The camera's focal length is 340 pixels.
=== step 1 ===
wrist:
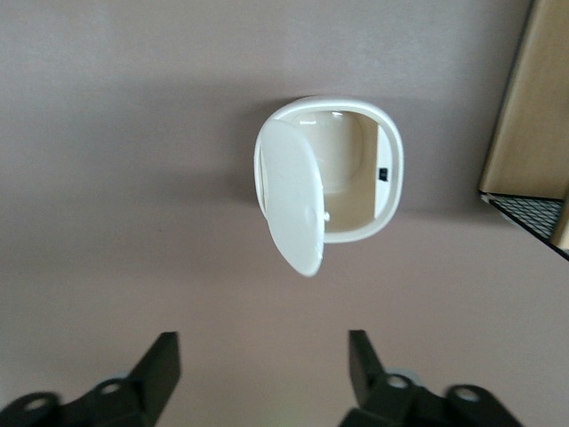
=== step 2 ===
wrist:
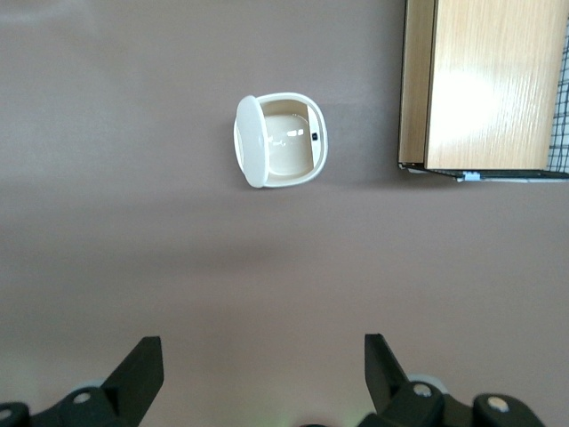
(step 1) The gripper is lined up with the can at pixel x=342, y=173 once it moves eight centimetres right and seven centimetres up.
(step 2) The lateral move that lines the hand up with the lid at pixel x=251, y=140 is four centimetres left.
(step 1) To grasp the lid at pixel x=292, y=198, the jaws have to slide right.
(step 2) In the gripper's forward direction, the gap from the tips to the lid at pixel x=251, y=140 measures thirty-one centimetres.
